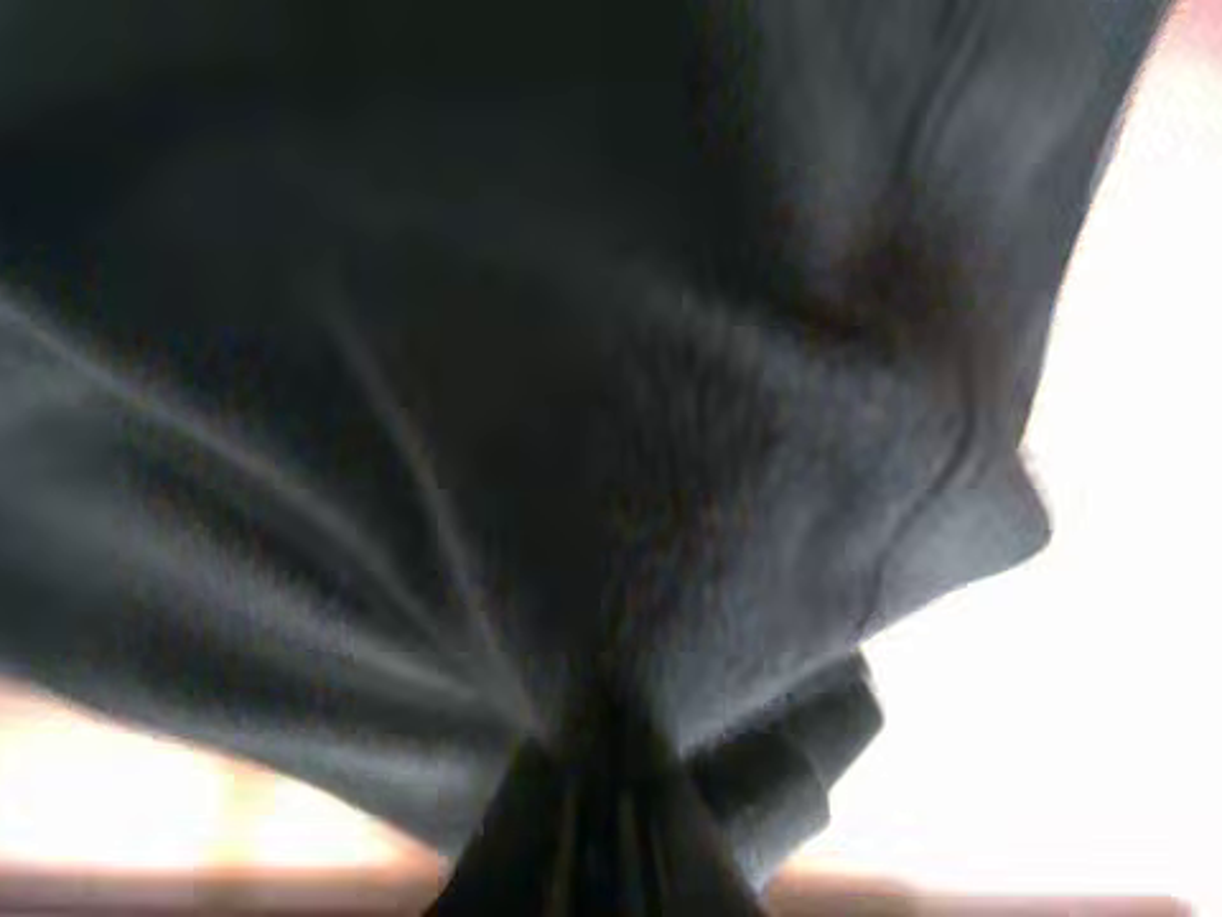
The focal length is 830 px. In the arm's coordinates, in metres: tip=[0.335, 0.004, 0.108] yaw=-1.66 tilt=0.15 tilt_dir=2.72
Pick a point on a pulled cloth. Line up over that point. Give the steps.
Pulled cloth: pixel (474, 383)
Going straight down, the gripper lands at: (619, 356)
Error right in the image ≈ -0.033 m
Error up in the image ≈ -0.008 m
Image right, in the arm's axes = (cos(yaw), sin(yaw)) = (cos(-1.66), sin(-1.66)) = (-0.089, -0.996)
Image up, in the arm's axes = (-sin(yaw), cos(yaw)) = (0.996, -0.089)
Move = error right × image right + error up × image up = -0.033 × (-0.089, -0.996) + (-0.008) × (0.996, -0.089) = (-0.005, 0.034) m
Goal = tip + move = (0.335, 0.004) + (-0.005, 0.034) = (0.330, 0.038) m
Length of the move = √((-0.005)² + 0.034²) = 0.034 m
Lined up to begin with (within 0.02 m)? 0.034 ≥ 0.02, so no
